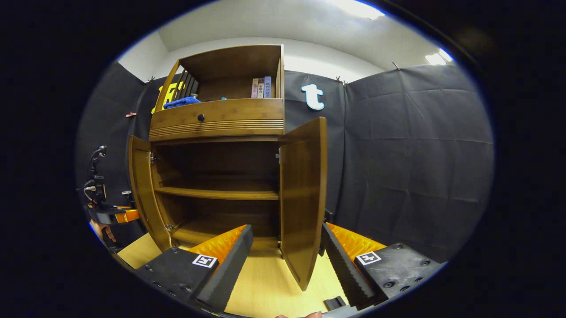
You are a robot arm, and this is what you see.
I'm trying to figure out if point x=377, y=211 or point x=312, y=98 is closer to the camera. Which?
Point x=377, y=211.
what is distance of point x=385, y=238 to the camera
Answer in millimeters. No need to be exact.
Its depth is about 713 mm.
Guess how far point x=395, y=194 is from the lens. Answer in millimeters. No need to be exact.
Somewhere near 732 mm.
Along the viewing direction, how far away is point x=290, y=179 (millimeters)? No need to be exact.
Roughly 357 mm from the viewpoint.
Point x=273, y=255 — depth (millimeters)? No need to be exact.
Approximately 554 mm.
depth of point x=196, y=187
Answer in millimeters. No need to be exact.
Point x=196, y=187 sits about 559 mm away.
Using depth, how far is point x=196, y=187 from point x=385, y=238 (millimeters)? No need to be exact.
1294 mm
